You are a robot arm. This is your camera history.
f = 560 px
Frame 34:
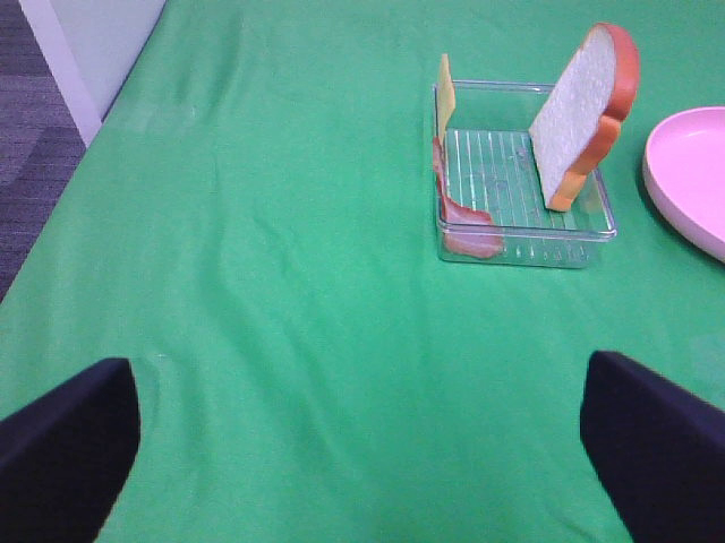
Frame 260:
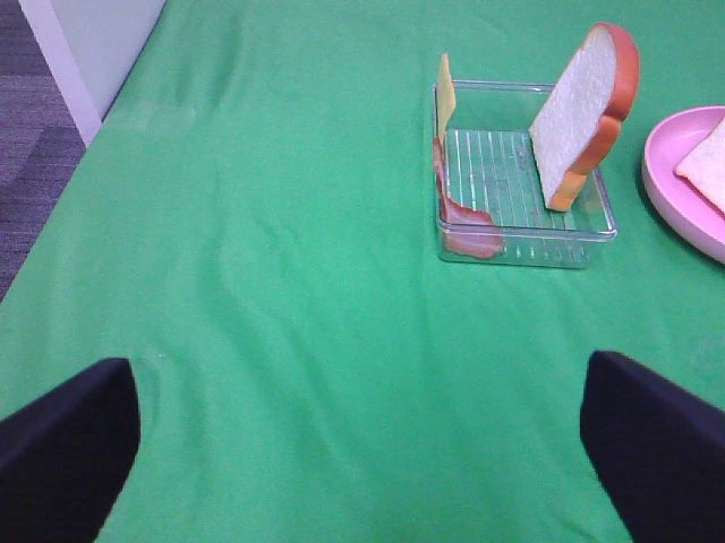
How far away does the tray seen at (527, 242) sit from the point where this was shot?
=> Approximately 45.2 cm.
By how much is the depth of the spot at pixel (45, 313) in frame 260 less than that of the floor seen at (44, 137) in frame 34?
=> 131.9 cm.
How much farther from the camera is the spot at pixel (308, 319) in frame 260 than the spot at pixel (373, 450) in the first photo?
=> 6.2 cm.
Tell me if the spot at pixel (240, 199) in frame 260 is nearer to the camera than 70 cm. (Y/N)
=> Y.
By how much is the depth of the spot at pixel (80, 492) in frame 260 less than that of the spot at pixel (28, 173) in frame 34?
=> 154.0 cm.
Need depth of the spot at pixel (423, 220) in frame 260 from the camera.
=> Approximately 49.1 cm.
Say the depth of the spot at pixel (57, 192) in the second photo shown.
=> Approximately 158.8 cm.
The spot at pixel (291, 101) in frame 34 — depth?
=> Approximately 59.9 cm.
